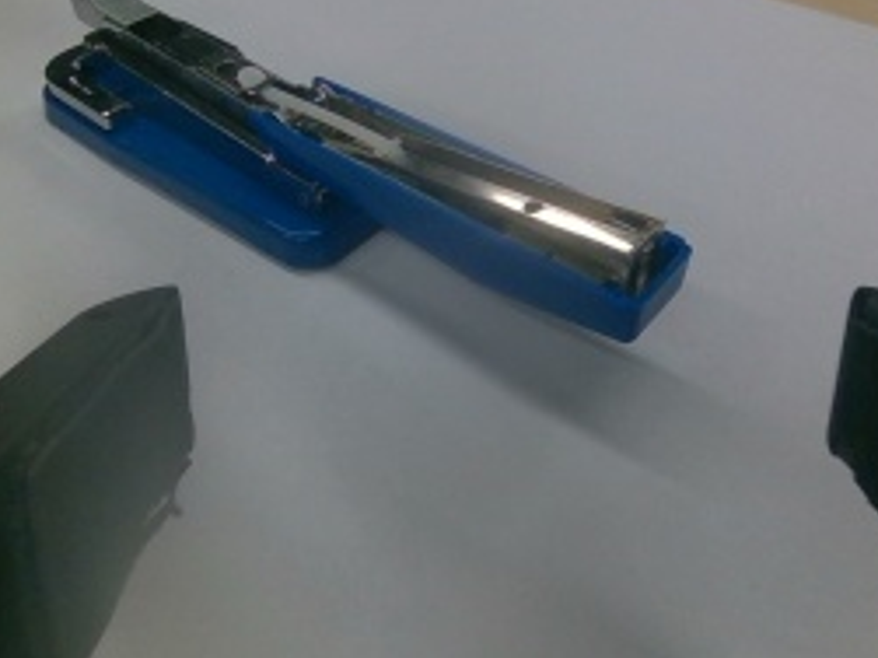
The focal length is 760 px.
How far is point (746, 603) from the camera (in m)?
0.138
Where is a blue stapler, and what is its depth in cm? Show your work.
Pixel: (309, 166)
Edge pixels: (312, 267), (386, 105)
Apparent size = √((386 - 312)² + (267 - 105)²) = 178 px
Physical size ≈ 4.6 cm
Depth = focal length · physical size / apparent size = 760 · 4.6 / 178 = 19.6 cm
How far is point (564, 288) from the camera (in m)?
0.154
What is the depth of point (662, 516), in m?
0.151
